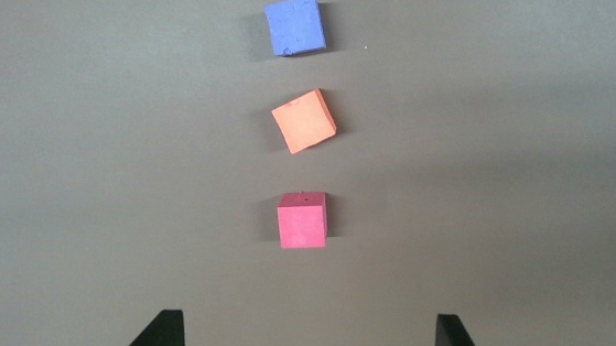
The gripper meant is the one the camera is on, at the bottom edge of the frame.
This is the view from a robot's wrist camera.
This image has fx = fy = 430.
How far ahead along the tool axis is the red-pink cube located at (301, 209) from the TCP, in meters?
Around 0.401 meters.
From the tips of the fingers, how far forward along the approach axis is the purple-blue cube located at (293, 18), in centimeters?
Around 35.9 centimeters.
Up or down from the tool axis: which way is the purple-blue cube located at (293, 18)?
Up.
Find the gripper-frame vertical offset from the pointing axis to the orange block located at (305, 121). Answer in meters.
0.098 meters up.
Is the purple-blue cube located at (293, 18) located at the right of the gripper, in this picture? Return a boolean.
False
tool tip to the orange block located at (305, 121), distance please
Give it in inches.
Around 15.9 inches.
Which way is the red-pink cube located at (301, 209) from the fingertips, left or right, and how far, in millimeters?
38 millimeters to the left.
